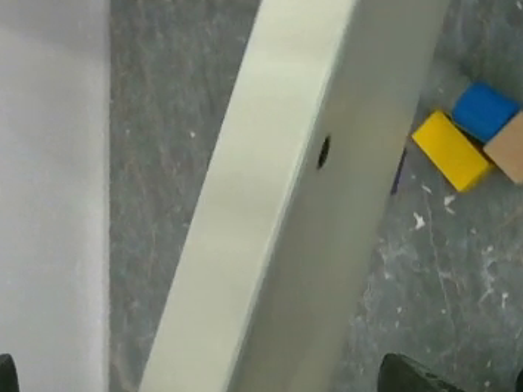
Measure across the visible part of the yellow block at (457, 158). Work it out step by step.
Real size: about 5.1 cm
Edges: (424, 123), (477, 180)
Apparent size = sqrt((477 - 424)^2 + (180 - 123)^2) = 78 px
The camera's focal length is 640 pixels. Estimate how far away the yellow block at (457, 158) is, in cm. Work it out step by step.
Depth = focal length * real size / apparent size = 640 * 5.1 / 78 = 41.8 cm
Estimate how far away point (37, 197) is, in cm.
65.9
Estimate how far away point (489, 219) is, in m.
0.409
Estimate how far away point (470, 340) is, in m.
0.428
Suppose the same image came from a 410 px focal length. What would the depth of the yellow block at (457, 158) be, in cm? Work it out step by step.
Depth = focal length * real size / apparent size = 410 * 5.1 / 78 = 26.8 cm
